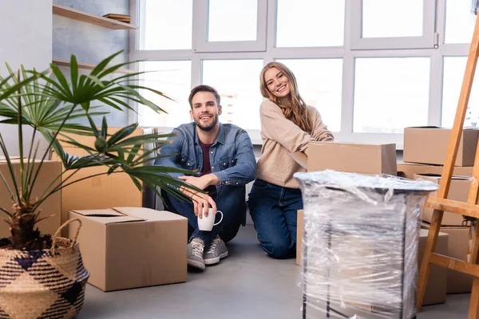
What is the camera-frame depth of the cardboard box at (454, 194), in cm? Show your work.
Edges: (413, 177), (471, 177)
Real span across the view ≈ 23.8 cm
Apparent span = 471 − 413 = 58 px
Focal length ≈ 570 px
Depth = focal length × real span ÷ apparent span = 570 × 23.8 ÷ 58 = 233.9 cm
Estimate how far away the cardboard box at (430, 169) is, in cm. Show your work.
Edges: (397, 169), (471, 174)
Real span across the view ≈ 33.9 cm
Apparent span = √((471 − 397)² + (174 − 169)²) = 74 px
Depth = focal length × real span ÷ apparent span = 570 × 33.9 ÷ 74 = 261.1 cm
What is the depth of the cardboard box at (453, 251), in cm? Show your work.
Edges: (444, 226), (448, 294)
Real span across the view ≈ 28.5 cm
Apparent span = √((448 − 444)² + (294 − 226)²) = 68 px
Depth = focal length × real span ÷ apparent span = 570 × 28.5 ÷ 68 = 238.9 cm
